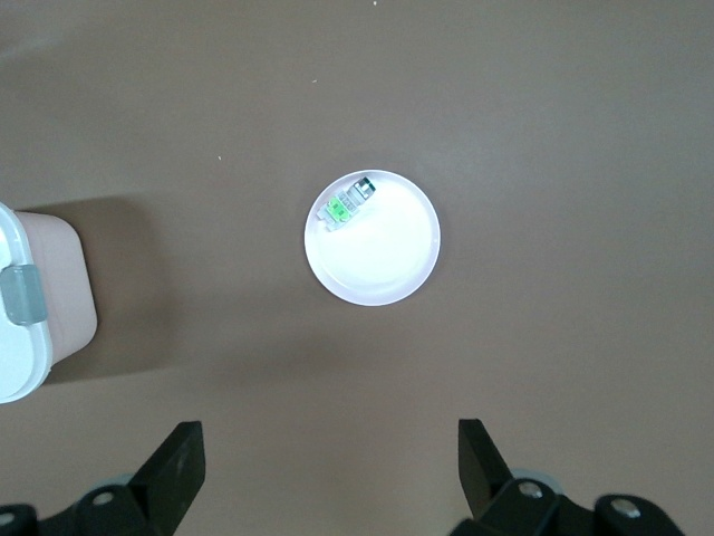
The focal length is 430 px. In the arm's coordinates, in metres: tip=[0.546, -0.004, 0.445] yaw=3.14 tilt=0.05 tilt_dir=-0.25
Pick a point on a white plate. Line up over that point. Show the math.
White plate: at (373, 261)
Spot straight below the gripper: (365, 279)
Offset right in the picture ~ 0.012 m
Offset up in the picture ~ 0.025 m
Picture right, in the arm's axes = (cos(yaw), sin(yaw)) = (cos(3.14), sin(3.14)) = (-1.000, 0.002)
Picture up, in the arm's axes = (-sin(yaw), cos(yaw)) = (-0.002, -1.000)
Move = offset right * picture right + offset up * picture up = 0.012 * (-1.000, 0.002) + 0.025 * (-0.002, -1.000) = (-0.012, -0.025) m
Target = tip + move = (0.546, -0.004) + (-0.012, -0.025) = (0.534, -0.029) m
Length of the move = sqrt((-0.012)**2 + (-0.025)**2) = 0.028 m
Lined up to begin with (within 0.02 m)? 0.028 >= 0.02, so no
